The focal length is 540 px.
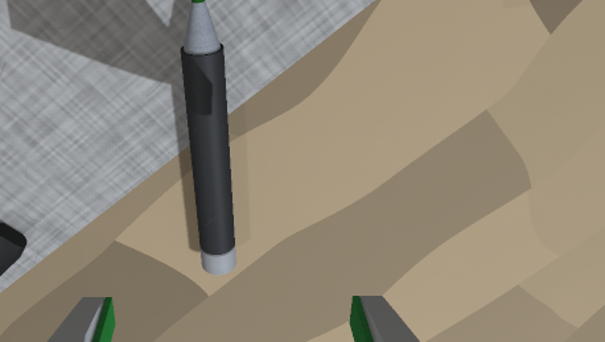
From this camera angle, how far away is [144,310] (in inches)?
10.20

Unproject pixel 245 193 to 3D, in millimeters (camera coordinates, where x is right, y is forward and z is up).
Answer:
(-25, 236, -10)

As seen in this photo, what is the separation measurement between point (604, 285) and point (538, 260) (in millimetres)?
51

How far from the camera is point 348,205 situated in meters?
0.253

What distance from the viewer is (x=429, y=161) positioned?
251mm

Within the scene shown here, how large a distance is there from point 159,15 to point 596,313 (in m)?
0.297

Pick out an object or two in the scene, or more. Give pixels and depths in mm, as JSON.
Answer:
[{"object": "marker", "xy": [209, 137], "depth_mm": 199}]

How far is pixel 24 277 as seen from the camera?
23.2 centimetres

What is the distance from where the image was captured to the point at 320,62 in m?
0.212

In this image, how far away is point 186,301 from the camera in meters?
0.262

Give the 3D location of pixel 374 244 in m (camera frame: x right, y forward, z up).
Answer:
(0.034, 0.270, -0.035)

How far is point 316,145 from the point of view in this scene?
0.760 ft

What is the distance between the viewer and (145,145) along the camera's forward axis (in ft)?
0.695
